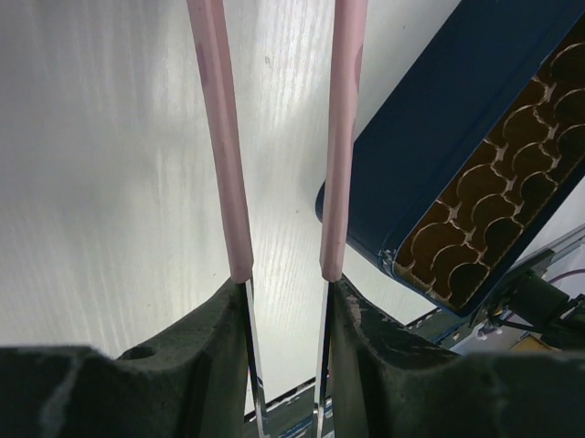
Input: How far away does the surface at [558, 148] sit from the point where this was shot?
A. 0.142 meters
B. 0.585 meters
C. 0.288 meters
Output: C.
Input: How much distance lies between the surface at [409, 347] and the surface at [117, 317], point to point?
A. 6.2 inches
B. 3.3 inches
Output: A.
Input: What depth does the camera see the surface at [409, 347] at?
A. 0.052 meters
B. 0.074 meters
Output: B.
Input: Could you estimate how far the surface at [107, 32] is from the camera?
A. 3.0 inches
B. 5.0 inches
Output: B.
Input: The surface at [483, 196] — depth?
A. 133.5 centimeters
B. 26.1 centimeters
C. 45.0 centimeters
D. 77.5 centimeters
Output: B.
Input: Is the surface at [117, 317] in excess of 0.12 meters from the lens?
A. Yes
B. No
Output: A.
